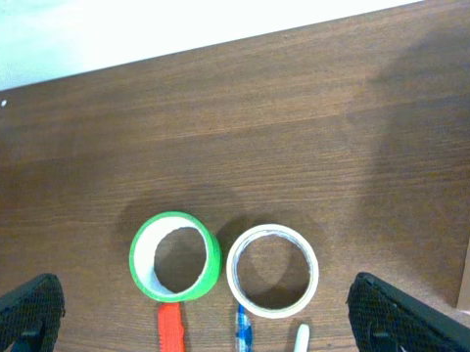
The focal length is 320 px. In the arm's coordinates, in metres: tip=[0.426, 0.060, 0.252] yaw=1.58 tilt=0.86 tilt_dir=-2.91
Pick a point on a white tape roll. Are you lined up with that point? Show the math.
White tape roll: pixel (272, 271)
Going straight down, the gripper lands at: (268, 299)
Error right in the image ≈ 0.005 m
Error up in the image ≈ 0.028 m
Image right, in the arm's axes = (cos(yaw), sin(yaw)) = (cos(1.58), sin(1.58)) = (-0.009, 1.000)
Image up, in the arm's axes = (-sin(yaw), cos(yaw)) = (-1.000, -0.009)
Move = error right * image right + error up * image up = 0.005 * (-0.009, 1.000) + 0.028 * (-1.000, -0.009) = (-0.028, 0.005) m
New position = tip + move = (0.426, 0.060) + (-0.028, 0.005) = (0.398, 0.065) m
Distance to move = sqrt((-0.028)^2 + 0.005^2) = 0.028 m
Lined up (within 0.02 m)? 0.028 >= 0.02, so no
